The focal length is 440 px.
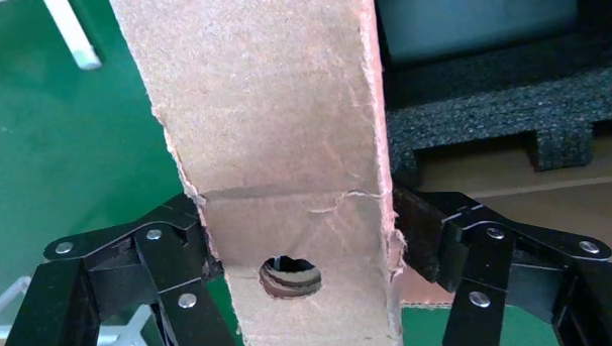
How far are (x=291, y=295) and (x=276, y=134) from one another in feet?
0.180

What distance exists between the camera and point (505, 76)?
329 millimetres

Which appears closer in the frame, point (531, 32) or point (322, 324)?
point (322, 324)

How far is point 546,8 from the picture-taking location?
36.9cm

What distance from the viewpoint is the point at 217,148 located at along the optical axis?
0.393 feet

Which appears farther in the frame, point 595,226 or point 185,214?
point 595,226

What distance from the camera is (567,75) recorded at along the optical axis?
0.303 m

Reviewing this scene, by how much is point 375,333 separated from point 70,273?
91 millimetres

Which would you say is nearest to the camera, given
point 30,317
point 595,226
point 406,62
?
point 30,317

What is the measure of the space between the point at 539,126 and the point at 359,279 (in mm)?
246

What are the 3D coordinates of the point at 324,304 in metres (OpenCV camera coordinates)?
(0.006, 0.041, 0.139)

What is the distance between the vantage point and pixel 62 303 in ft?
0.302

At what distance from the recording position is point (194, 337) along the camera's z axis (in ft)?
0.275

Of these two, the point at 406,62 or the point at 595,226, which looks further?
the point at 406,62

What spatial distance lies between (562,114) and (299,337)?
0.260m

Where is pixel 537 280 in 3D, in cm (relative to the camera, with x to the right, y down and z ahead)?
(5.9, 2.7, 11.5)

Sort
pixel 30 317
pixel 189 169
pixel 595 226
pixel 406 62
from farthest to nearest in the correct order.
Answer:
pixel 406 62 → pixel 595 226 → pixel 189 169 → pixel 30 317

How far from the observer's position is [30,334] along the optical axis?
84 millimetres

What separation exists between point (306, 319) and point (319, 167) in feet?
0.178

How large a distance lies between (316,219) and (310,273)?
2.1 centimetres

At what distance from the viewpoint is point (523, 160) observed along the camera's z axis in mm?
356

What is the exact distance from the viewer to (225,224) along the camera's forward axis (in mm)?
131

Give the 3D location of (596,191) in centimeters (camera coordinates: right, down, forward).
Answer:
(19.9, 1.2, 31.2)
